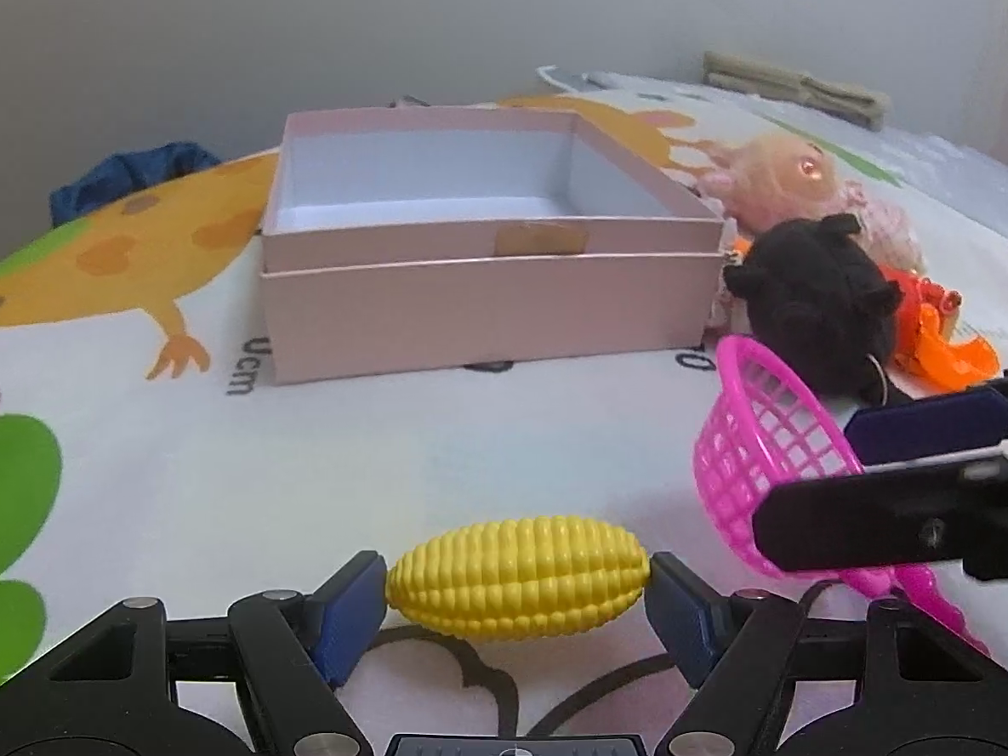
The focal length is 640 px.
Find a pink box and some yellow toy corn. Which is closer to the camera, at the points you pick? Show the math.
Pink box: at (485, 258), depth: about 24.5 cm
Yellow toy corn: at (518, 577), depth: about 13.1 cm
Compare the depths: 13.1 < 24.5
Closer to the camera: yellow toy corn
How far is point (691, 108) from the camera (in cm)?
60.2
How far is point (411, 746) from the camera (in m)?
0.06
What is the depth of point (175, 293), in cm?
30.2
